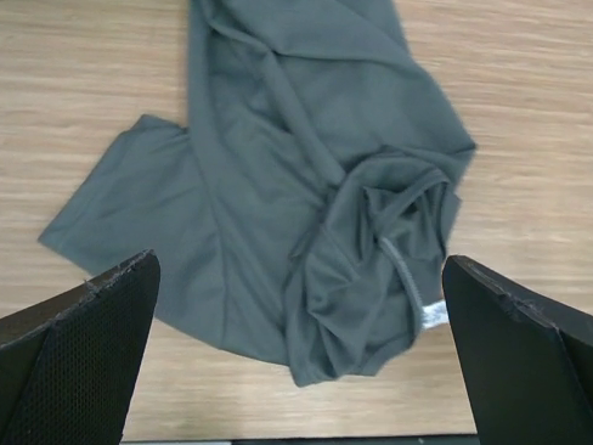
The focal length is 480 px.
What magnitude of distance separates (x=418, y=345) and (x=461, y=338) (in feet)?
0.91

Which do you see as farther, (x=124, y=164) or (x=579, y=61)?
(x=579, y=61)

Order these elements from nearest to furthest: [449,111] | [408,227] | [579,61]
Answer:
1. [408,227]
2. [449,111]
3. [579,61]

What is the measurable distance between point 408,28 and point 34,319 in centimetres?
40.0

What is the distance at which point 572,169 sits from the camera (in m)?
0.42

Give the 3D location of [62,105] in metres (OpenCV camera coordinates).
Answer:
(-0.186, -0.094, 0.383)

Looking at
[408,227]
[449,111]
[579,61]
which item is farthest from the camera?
[579,61]

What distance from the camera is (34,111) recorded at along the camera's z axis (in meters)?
0.38

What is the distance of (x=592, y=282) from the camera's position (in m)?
0.41

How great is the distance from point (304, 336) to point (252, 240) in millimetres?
87

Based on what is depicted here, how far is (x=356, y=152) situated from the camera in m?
0.40

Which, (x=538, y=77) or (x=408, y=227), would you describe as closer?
(x=408, y=227)

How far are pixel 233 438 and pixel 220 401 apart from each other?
0.03 m

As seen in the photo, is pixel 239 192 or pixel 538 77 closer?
pixel 239 192

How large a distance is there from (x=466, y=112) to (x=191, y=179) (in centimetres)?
24.4

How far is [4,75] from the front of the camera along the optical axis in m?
0.38

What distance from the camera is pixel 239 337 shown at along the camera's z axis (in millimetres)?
381

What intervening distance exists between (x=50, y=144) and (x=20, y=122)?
0.03 metres

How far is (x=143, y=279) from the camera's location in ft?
0.45

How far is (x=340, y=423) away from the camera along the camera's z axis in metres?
0.39

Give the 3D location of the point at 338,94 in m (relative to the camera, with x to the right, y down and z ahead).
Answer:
(0.036, -0.108, 0.398)

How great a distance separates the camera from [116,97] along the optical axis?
15.24 inches

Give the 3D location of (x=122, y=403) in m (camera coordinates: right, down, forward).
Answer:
(-0.044, 0.045, 0.122)
